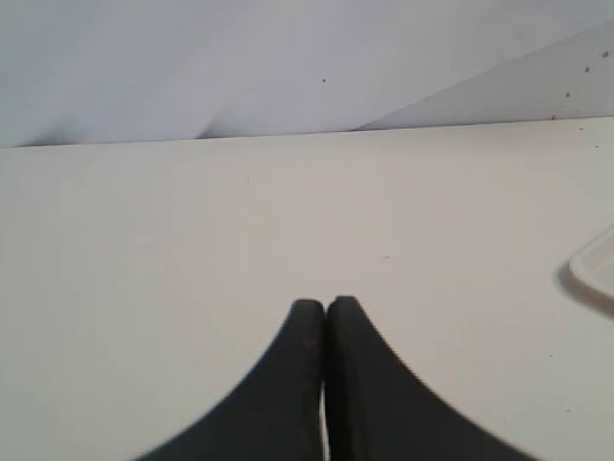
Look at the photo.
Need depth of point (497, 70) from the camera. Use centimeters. 66.4 centimeters, roughly.
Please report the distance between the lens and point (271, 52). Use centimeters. Point (271, 52) sits about 64.5 centimeters away.
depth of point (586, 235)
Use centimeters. 48.4 centimeters, roughly.
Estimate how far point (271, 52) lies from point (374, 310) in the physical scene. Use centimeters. The distance is about 35.5 centimeters.
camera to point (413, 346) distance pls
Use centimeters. About 38.7 centimeters from the camera.
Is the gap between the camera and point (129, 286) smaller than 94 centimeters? yes
